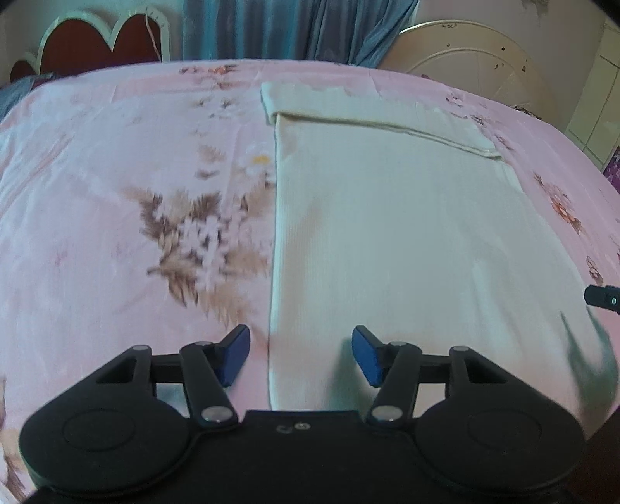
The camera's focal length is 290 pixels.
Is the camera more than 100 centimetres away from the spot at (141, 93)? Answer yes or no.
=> no
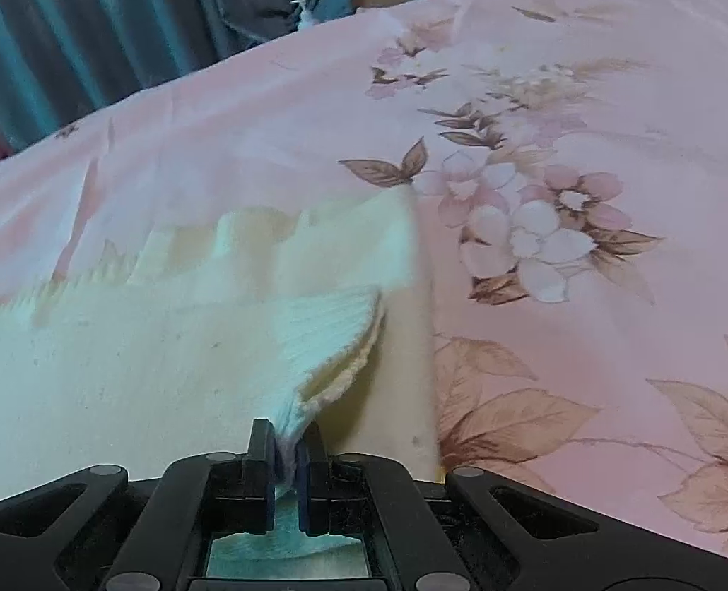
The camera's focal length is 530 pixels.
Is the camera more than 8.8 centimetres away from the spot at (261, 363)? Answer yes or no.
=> yes
